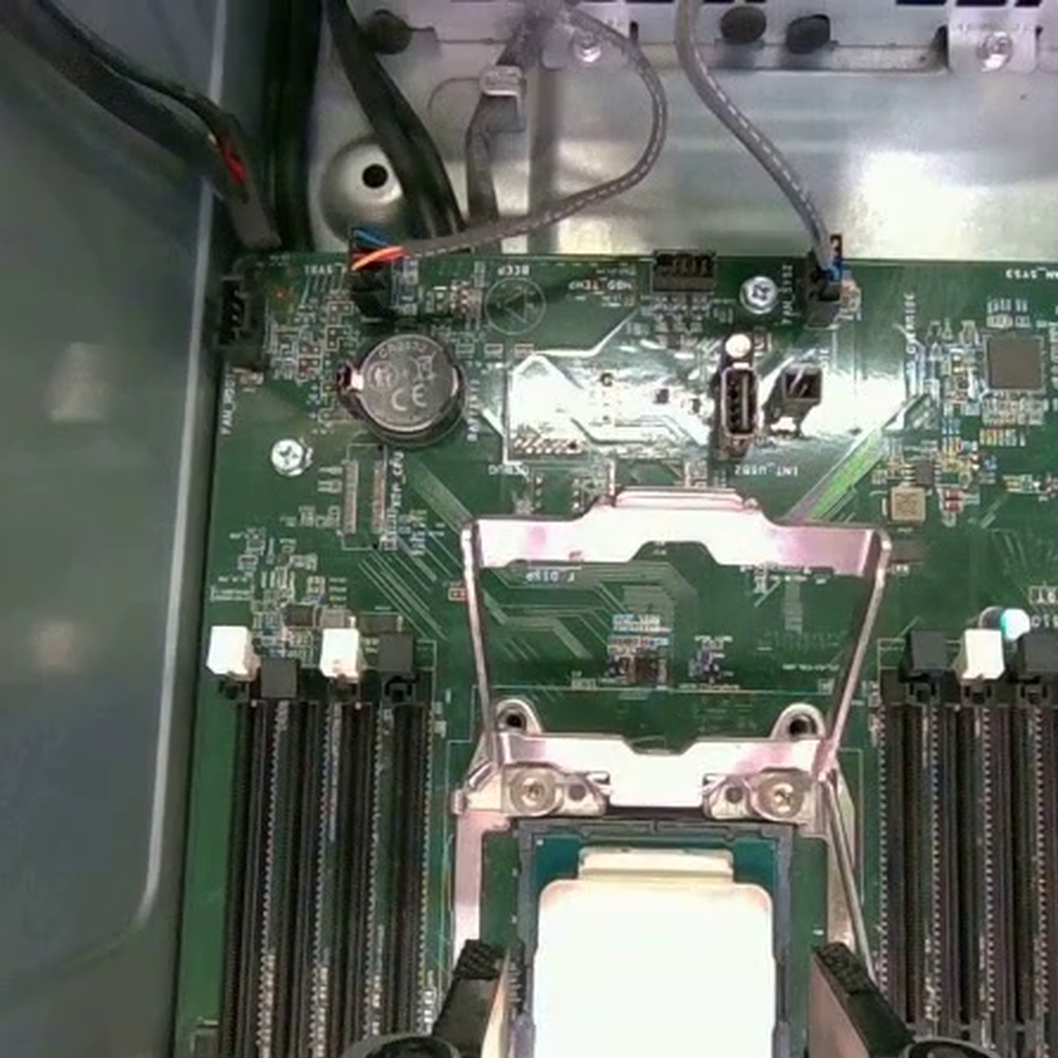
Looking at the picture, what's the actual width of the coin battery?
=> 22 millimeters
what is distance between the coin battery at (x=409, y=385) and the cpu cover at (x=677, y=520)
=> 79 millimeters
How far is the coin battery from where the picture was taken?
=> 185 millimeters
